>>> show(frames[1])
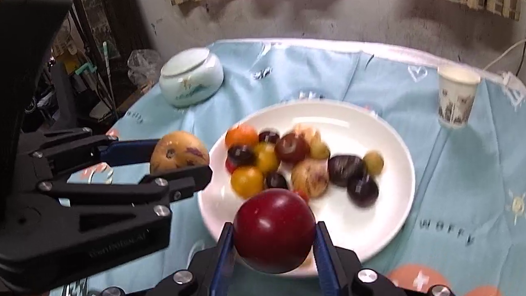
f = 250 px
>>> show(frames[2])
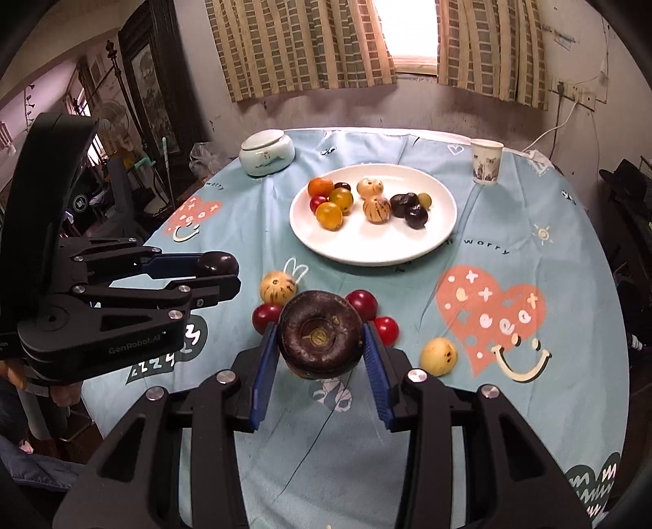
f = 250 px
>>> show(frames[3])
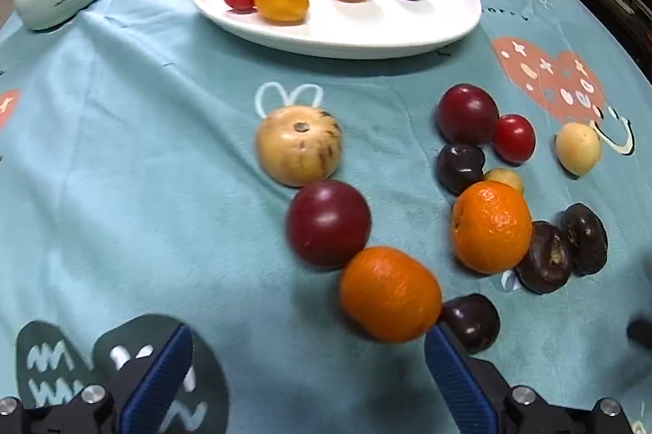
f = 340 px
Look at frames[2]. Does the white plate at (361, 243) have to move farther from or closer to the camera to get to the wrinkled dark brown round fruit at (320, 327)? closer
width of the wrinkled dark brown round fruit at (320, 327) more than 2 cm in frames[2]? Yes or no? yes
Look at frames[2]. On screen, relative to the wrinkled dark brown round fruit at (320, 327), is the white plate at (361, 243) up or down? up
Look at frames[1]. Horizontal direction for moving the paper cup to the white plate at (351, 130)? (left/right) left
